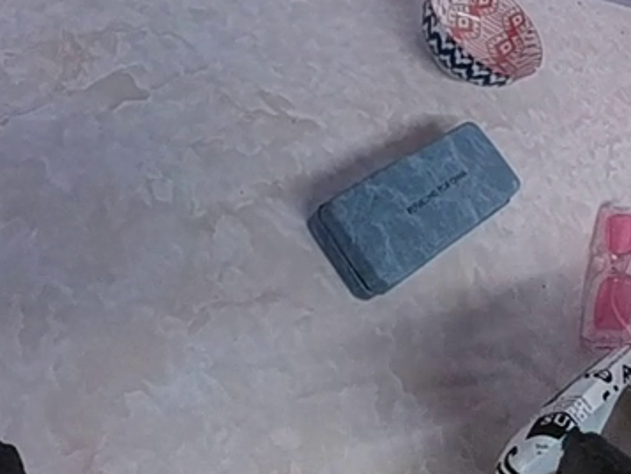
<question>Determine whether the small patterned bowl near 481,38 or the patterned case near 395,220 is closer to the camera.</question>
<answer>the patterned case</answer>
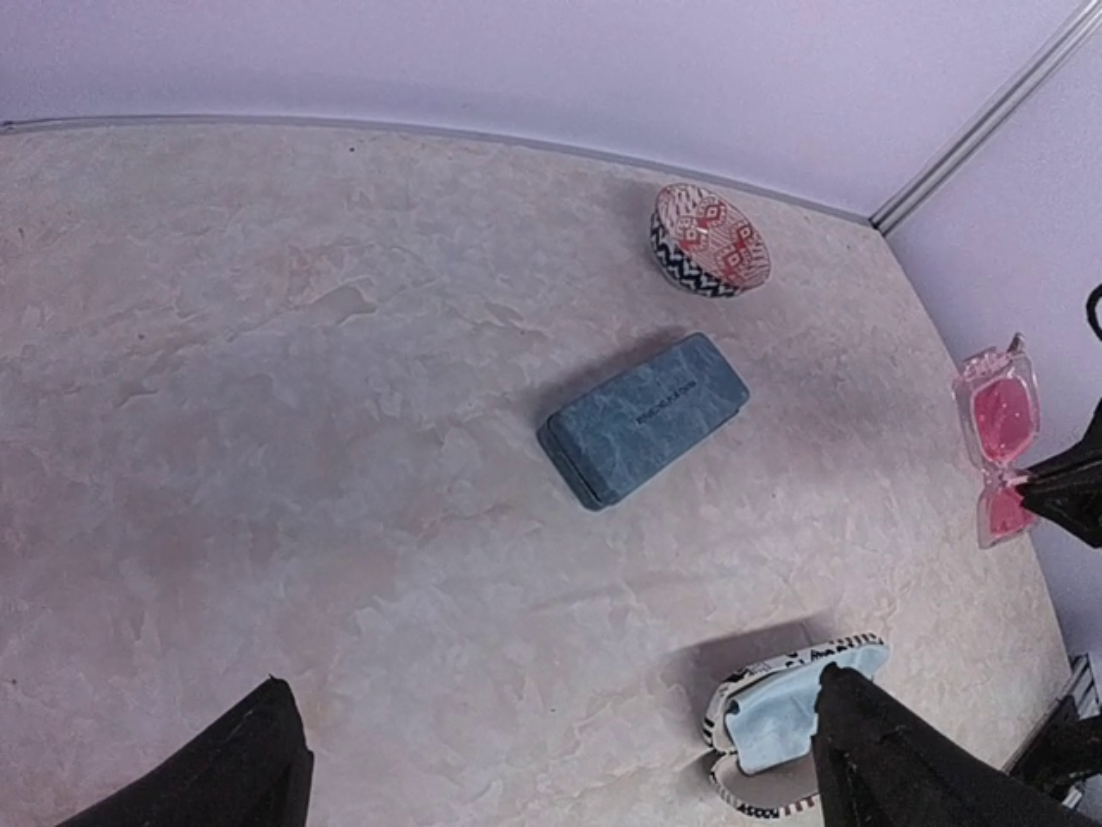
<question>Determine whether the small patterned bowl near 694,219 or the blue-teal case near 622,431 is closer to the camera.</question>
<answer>the blue-teal case</answer>
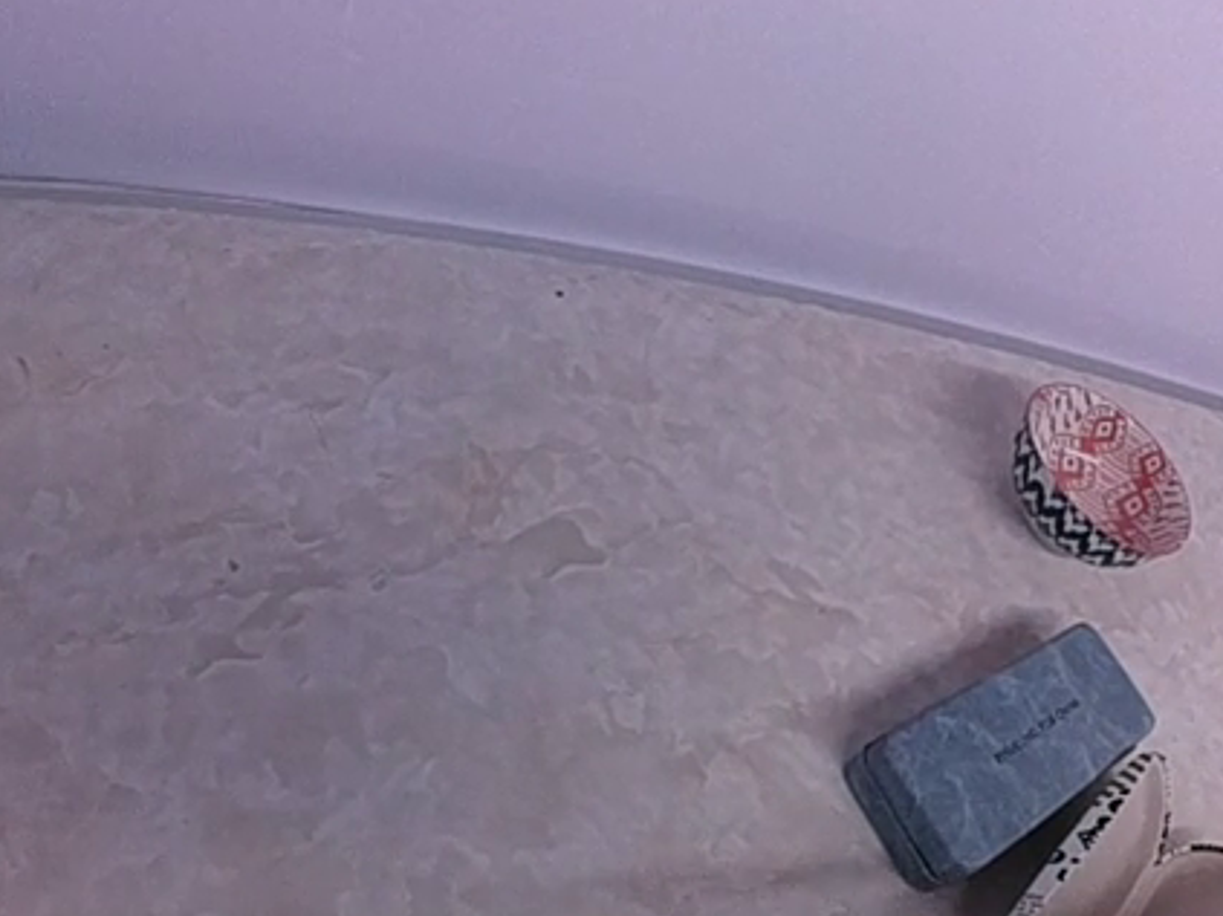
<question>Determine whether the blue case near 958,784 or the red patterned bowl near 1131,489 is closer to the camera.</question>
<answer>the blue case</answer>
